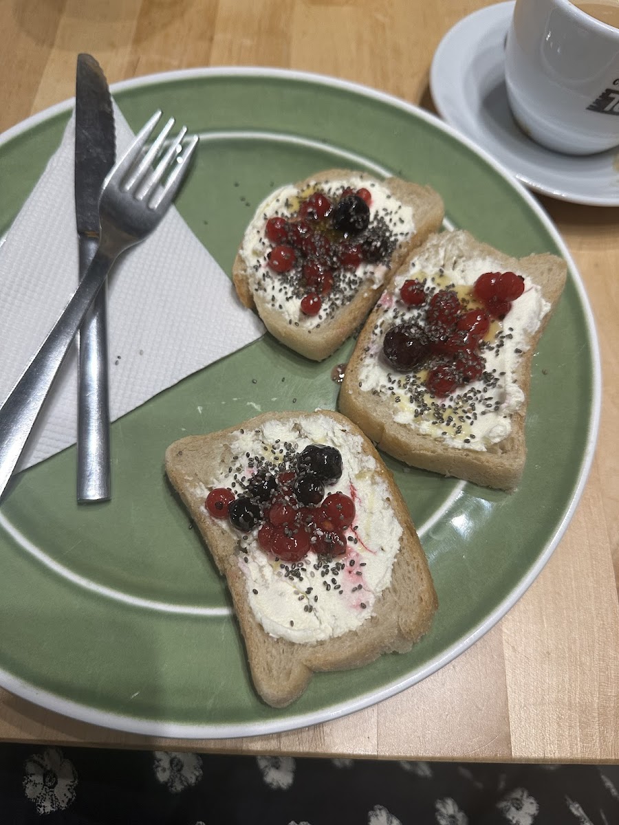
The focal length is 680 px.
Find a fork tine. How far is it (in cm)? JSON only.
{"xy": [133, 149], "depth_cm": 32.4}
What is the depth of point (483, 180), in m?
0.34
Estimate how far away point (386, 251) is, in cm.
31.2
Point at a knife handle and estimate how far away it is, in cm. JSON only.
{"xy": [92, 393], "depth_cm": 28.7}
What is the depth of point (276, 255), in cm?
30.7
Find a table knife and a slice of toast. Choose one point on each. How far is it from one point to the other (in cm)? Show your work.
Table knife: pixel (88, 236), depth ≈ 31.6 cm
Slice of toast: pixel (316, 574), depth ≈ 26.0 cm
Gap across the image ≈ 17.9 cm
Depth gap = 31.6 − 26.0 = 5.6 cm
Straight-line distance = √(gap across the image² + depth gap²) = √(17.9² + 5.6²) = 18.8 cm
